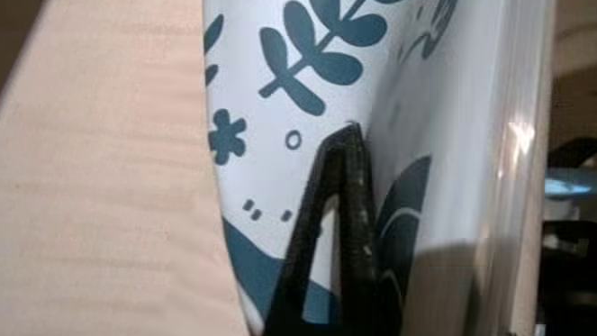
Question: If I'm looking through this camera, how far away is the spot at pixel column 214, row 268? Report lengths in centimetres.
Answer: I'd say 20cm.

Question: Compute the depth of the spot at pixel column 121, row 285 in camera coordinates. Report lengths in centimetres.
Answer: 19cm.

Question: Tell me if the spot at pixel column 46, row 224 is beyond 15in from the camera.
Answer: No

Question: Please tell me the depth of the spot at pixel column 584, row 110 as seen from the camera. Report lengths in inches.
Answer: 41in.

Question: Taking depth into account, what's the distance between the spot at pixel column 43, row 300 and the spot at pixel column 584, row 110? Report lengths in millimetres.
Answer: I'd say 1058mm.

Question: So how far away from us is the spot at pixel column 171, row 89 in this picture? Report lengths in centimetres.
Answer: The depth is 22cm.

